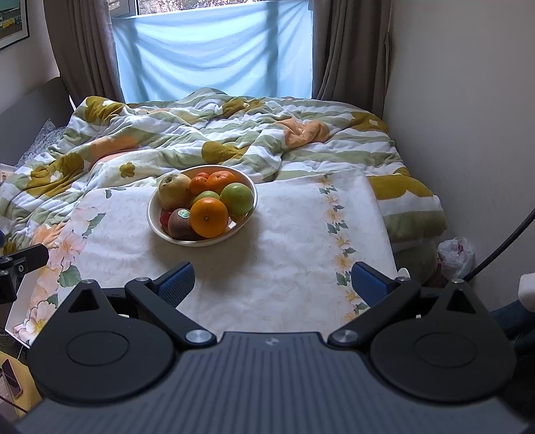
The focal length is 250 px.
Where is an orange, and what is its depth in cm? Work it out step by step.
Location: (209, 217)
Opposite edges: (199, 199), (218, 236)
Span in pixels = sqrt((218 - 199)^2 + (236 - 199)^2) = 42 px
True span: about 5.9 cm
Distance = focal length * true span / span in pixels = 250 * 5.9 / 42 = 35.1 cm
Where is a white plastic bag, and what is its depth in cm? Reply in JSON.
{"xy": [456, 255], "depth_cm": 64.5}
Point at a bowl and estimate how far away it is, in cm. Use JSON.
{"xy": [154, 214], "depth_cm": 40.6}
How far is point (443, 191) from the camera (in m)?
0.80
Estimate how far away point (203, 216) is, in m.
0.34
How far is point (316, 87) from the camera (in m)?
1.40
